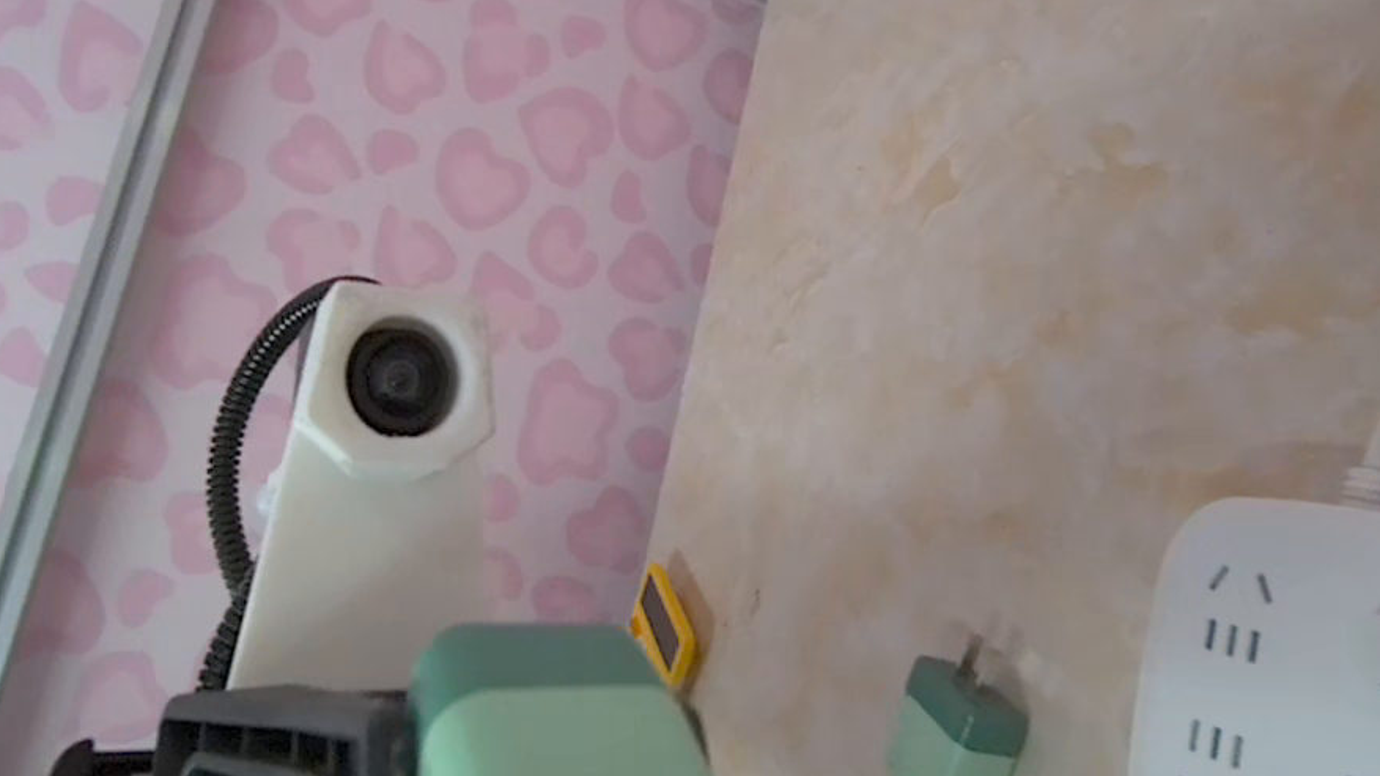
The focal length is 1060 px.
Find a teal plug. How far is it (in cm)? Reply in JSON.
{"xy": [954, 754], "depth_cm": 36.8}
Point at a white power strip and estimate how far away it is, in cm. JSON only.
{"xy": [1374, 742], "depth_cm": 23.6}
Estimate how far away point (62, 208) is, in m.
0.704
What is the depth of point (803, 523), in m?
0.555
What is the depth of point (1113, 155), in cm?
41.1
